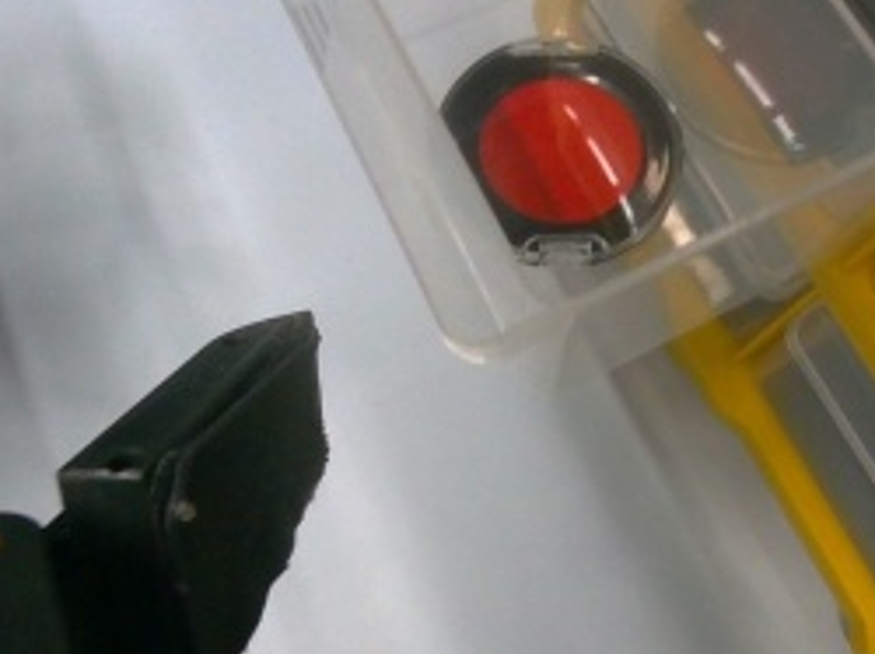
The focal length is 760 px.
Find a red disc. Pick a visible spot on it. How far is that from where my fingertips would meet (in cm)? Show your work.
Where the fingertips would meet: at (605, 361), depth ~ 11.2 cm
Red disc: at (558, 134), depth ~ 19.1 cm
Forward = object depth - fingertip depth = 19.1 - 11.2 = 7.9 cm
Right of the fingertips ~ -0.5 cm
Down from the fingertips ~ -5.2 cm
Distance = sqrt(forward**2 + right**2 + down**2) = sqrt(7.9**2 + (-0.5)**2 + (-5.2)**2) = 9.5 cm
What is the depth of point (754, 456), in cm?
28.2
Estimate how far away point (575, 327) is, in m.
0.112
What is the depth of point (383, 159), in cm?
11.2
